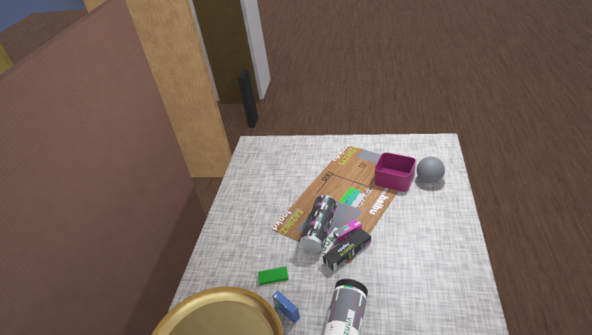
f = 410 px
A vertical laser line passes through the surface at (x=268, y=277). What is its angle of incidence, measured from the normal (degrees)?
1°
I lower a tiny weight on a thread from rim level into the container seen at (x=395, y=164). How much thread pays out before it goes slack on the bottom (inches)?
1.9 inches
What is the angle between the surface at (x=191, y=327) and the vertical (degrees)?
90°
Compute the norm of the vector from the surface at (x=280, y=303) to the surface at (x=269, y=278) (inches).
3.5 inches
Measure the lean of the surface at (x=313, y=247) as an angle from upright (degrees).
0°
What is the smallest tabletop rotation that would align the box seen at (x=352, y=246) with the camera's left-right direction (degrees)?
38°
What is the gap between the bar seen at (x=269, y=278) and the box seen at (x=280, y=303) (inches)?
1.8 inches
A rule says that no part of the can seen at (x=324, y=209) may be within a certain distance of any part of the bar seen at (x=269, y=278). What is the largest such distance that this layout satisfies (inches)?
2.1 inches
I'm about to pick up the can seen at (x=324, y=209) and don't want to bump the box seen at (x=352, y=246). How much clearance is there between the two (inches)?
0.6 inches
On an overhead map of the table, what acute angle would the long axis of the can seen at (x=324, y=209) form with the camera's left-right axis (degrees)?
73°
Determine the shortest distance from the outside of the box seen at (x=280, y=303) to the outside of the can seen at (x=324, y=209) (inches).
4.9 inches
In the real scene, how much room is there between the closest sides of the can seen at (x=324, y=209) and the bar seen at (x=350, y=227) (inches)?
0.3 inches
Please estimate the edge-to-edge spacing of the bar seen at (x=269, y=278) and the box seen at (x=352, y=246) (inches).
3.1 inches
